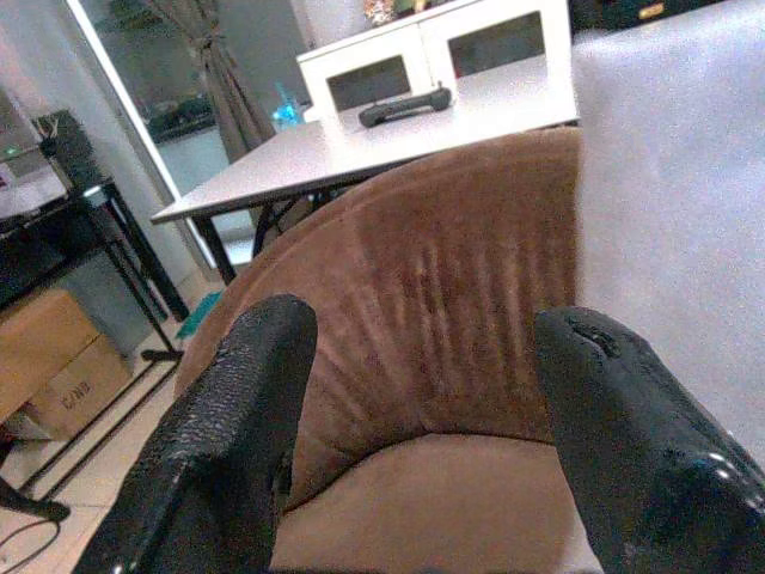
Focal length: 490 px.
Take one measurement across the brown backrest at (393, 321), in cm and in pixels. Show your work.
Actual size ≈ 37.1 cm
Edge pixels: (358, 186), (422, 434)
Size in the image = √((422 − 358)² + (434 − 186)²) = 256 px
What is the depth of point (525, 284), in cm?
58.3
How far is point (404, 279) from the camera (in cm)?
64.6
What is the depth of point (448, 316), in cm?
63.4
